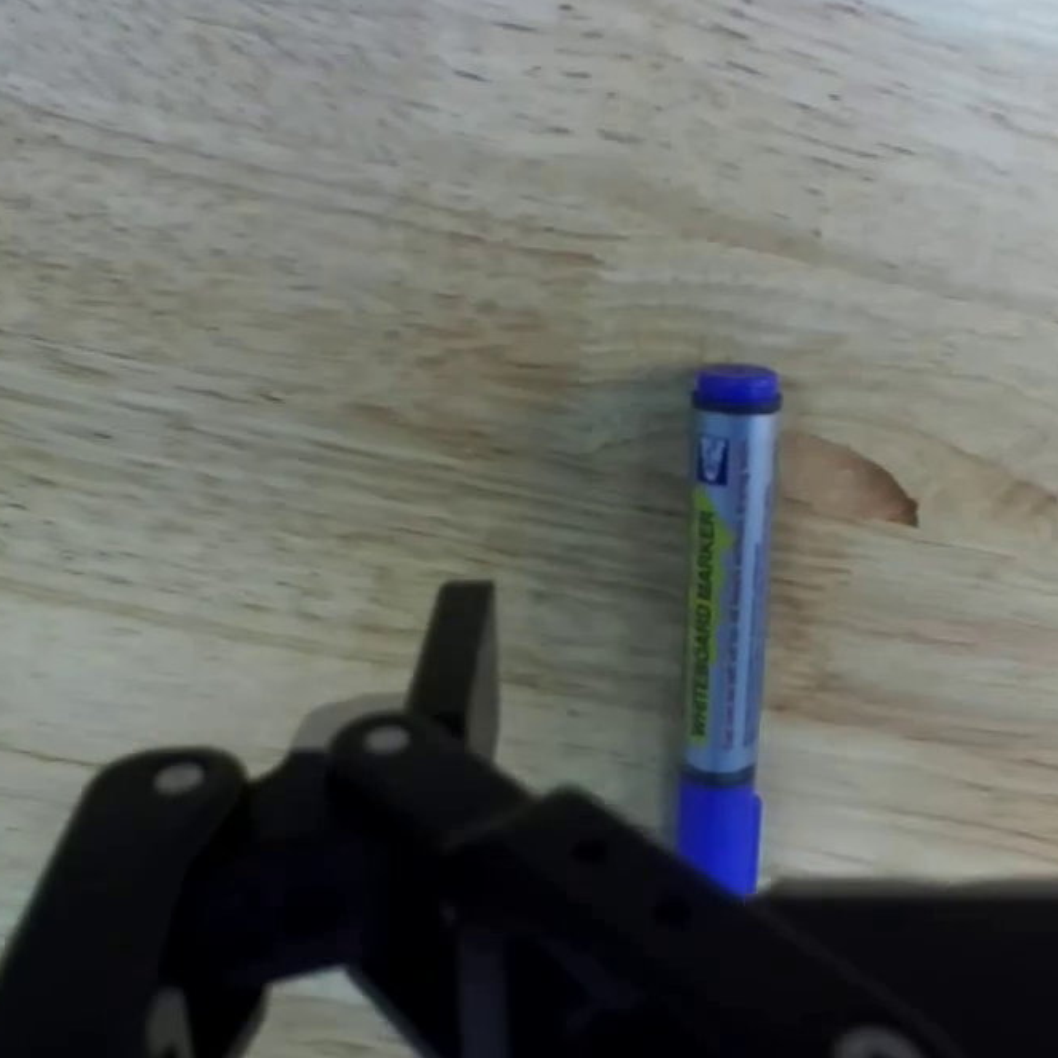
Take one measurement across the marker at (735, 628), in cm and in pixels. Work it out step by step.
Physical size ≈ 1.7 cm
Endpoints: (687, 627), (767, 630)
Apparent size = √((767 − 687)² + (630 − 627)²) = 80 px
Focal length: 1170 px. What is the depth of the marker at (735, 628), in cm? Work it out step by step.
Depth = focal length × physical size / apparent size = 1170 × 1.7 / 80 = 24.9 cm
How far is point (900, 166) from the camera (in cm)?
24.1
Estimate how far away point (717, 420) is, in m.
0.238
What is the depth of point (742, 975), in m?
0.077
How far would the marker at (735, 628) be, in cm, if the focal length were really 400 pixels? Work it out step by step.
Depth = focal length × physical size / apparent size = 400 × 1.7 / 80 = 8.5 cm
